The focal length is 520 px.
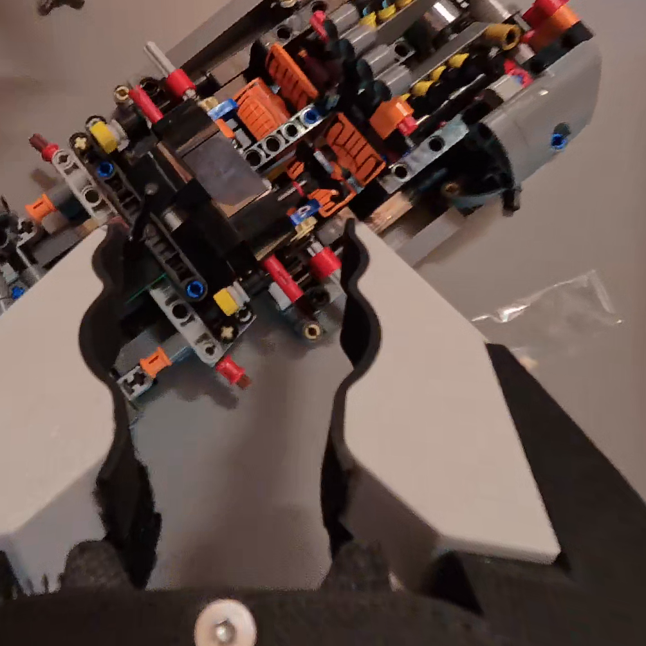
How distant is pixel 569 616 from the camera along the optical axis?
0.063 metres

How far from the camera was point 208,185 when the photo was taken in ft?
0.493

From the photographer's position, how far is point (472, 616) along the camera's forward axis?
0.188 ft

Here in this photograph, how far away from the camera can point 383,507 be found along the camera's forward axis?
7.3 centimetres

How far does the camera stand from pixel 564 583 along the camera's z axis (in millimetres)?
66

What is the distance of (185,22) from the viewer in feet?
0.634

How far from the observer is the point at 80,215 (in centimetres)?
17.0

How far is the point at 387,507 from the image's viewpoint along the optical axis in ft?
0.236
